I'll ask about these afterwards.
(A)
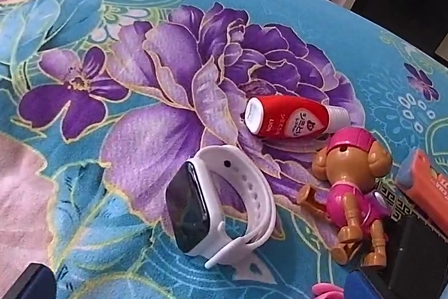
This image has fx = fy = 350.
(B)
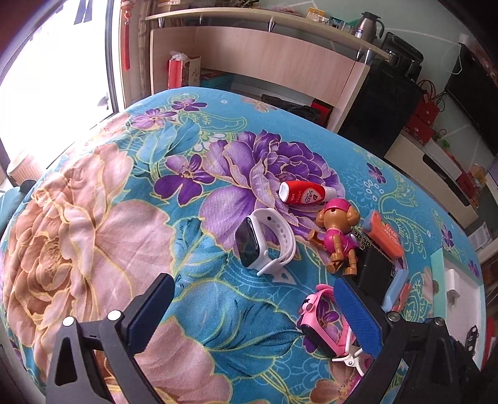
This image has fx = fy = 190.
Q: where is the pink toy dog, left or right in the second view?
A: right
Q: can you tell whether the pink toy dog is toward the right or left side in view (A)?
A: right
